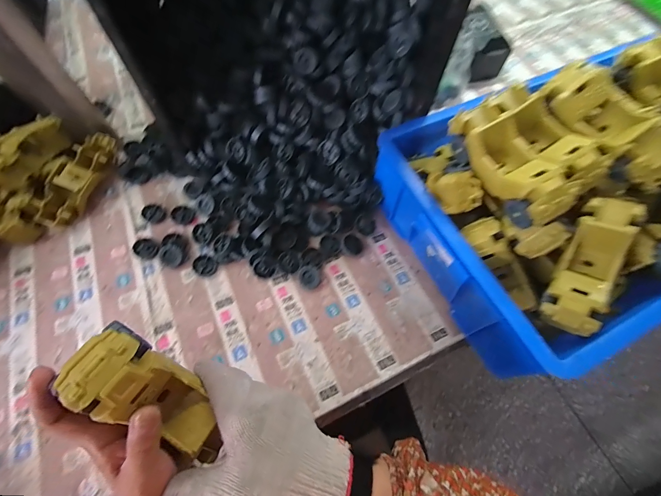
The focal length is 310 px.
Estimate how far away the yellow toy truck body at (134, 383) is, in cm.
26.6
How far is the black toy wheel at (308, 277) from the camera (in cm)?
50.6
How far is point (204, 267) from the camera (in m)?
0.51
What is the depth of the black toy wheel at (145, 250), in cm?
51.6
